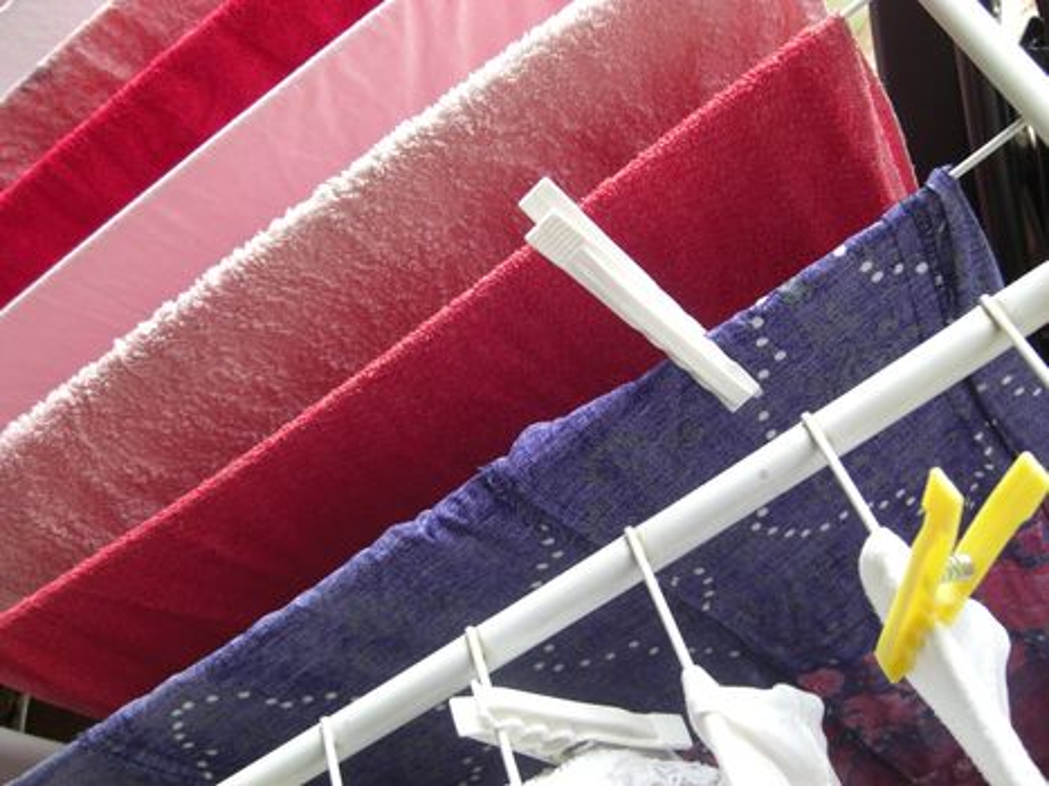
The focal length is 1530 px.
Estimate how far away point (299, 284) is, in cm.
48.2
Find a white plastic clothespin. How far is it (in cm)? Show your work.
Location: (562, 724)
Edge pixels: (452, 713), (690, 737)
Size in pixels = sqrt((690 - 452)**2 + (737 - 713)**2) = 239 px
Real size ~ 7.0 cm
Depth = focal length * real size / size in pixels = 1530 * 7.0 / 239 = 44.8 cm
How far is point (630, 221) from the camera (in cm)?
44.7
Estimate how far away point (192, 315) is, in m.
0.48
